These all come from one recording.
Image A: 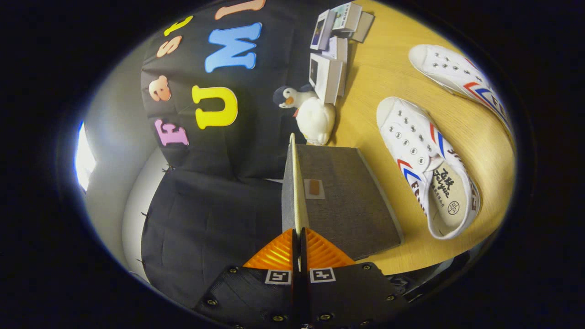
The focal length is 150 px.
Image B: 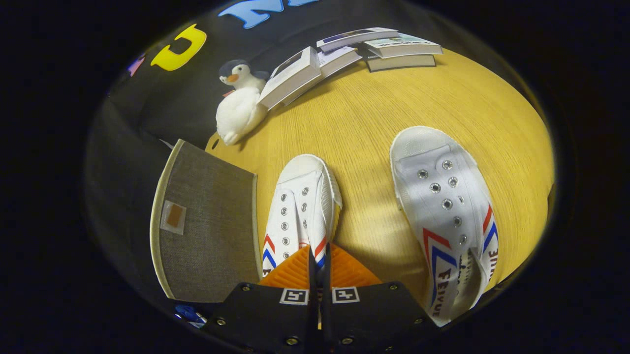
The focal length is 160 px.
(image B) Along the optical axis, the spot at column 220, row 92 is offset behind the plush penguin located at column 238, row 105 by 21 centimetres.
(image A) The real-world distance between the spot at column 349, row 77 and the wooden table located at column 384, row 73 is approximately 16 centimetres.
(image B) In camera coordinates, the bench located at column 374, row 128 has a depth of 20 centimetres.
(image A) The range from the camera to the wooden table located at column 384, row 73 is 20 centimetres.
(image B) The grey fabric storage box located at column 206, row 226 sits 17 centimetres from the camera.
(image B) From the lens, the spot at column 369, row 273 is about 9 centimetres away.
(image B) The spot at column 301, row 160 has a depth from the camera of 19 centimetres.
